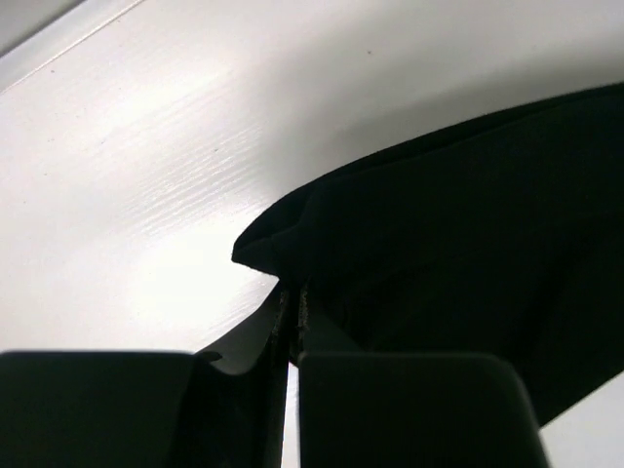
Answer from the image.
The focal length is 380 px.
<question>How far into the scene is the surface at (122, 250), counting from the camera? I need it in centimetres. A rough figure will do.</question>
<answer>28 centimetres</answer>
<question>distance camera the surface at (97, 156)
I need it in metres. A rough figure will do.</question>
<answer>0.27 metres</answer>
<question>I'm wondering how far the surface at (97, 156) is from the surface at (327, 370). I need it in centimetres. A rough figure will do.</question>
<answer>29 centimetres</answer>
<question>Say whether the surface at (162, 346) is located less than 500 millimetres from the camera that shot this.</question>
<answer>yes</answer>
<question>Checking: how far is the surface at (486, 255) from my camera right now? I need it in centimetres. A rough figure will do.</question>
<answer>27 centimetres</answer>
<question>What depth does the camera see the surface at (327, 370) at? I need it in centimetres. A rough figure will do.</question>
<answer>3 centimetres</answer>
